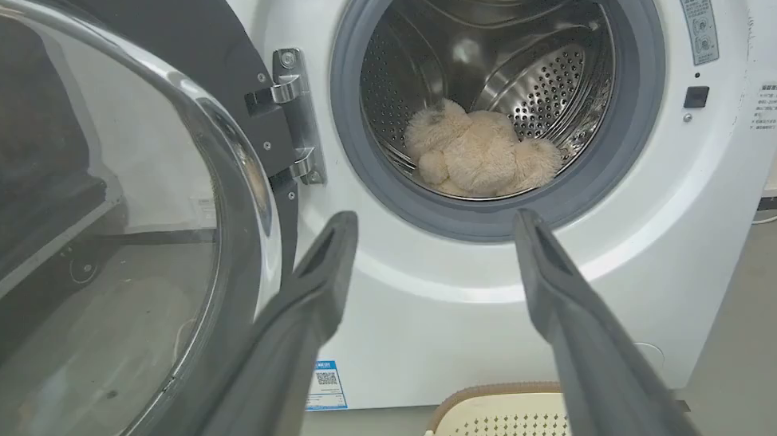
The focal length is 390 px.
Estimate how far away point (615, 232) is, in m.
0.474
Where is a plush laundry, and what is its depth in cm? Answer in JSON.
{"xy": [476, 154], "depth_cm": 52.2}
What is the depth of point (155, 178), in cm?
24.6
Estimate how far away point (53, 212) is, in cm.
22.1
